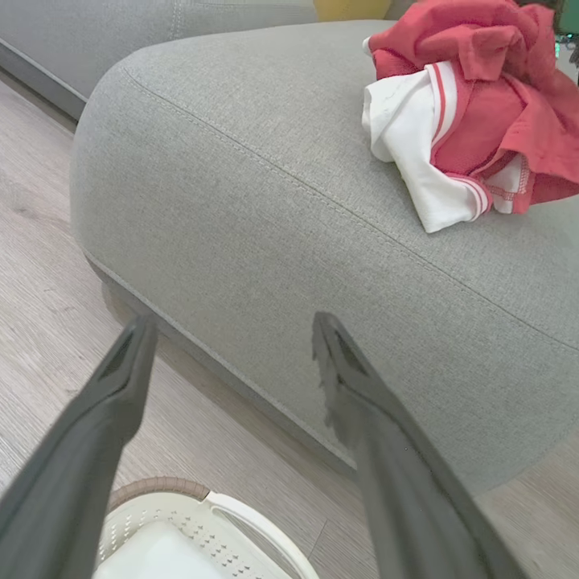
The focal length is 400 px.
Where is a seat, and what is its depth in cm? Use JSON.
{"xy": [297, 200], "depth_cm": 31.8}
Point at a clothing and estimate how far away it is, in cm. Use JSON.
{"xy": [481, 137], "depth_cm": 28.8}
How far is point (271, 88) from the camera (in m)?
0.374
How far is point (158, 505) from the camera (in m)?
0.323
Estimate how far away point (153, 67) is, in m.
0.383
